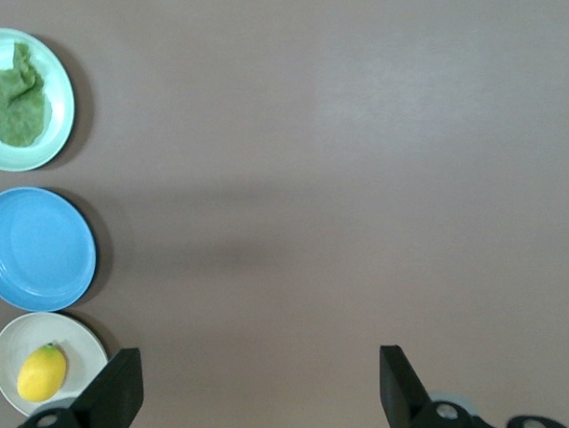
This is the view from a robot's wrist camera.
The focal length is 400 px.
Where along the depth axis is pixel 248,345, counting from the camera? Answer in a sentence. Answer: The depth is 64.8cm.
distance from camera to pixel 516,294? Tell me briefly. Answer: Estimated at 58.6cm.
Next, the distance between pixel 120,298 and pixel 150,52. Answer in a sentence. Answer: It comes to 38.2cm.
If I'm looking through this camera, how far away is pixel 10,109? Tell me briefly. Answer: Somewhere near 58.9cm.
